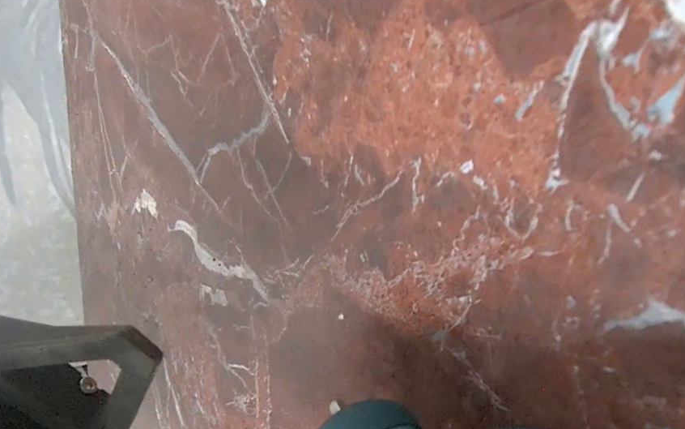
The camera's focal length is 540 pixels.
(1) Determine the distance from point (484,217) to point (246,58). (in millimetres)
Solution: Looks like 144 mm.
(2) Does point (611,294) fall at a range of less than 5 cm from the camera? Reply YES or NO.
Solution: NO
